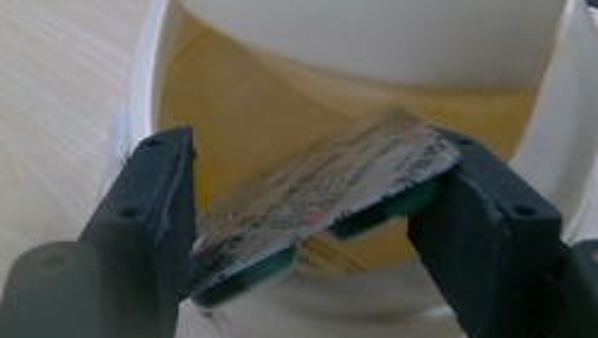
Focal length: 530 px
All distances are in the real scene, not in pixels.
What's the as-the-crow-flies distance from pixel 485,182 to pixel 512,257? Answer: The estimated distance from pixel 512,257 to pixel 485,182 is 1.2 cm.
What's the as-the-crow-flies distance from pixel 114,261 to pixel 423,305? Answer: The estimated distance from pixel 423,305 to pixel 114,261 is 5.8 cm.
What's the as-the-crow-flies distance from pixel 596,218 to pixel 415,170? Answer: The estimated distance from pixel 415,170 to pixel 596,218 is 10.9 cm.
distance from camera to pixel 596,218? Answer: The distance between the lens and pixel 596,218 is 16.6 cm.
